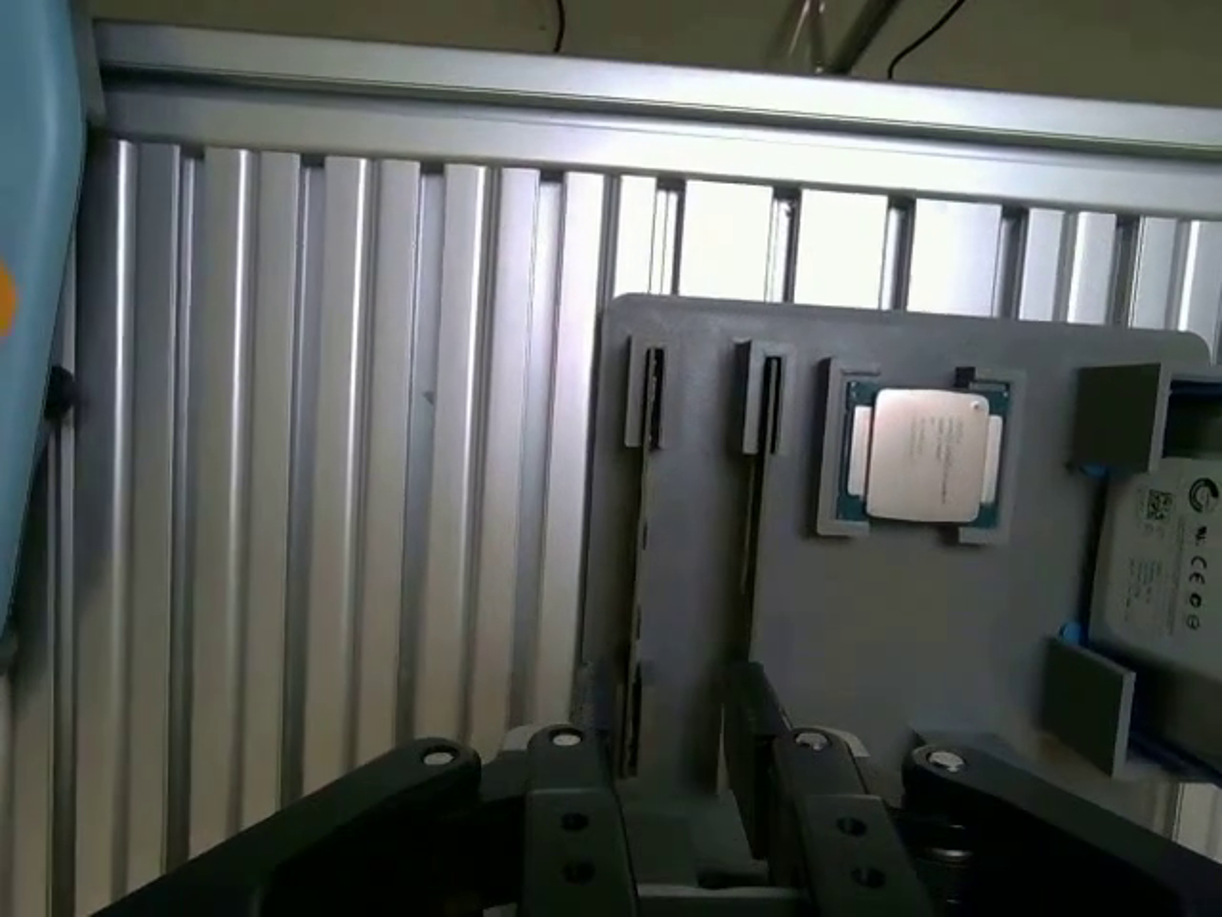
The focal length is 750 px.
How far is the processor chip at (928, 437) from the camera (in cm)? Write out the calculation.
Actual size ≈ 4.2 cm
Edge pixels: (925, 521), (931, 389)
Size in pixels = √((931 - 925)² + (521 - 389)²) = 132 px
Distance = focal length · actual size / size in pixels = 750 · 4.2 / 132 = 23.9 cm
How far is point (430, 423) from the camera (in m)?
0.262
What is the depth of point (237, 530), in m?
0.260
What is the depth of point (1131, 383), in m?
0.227
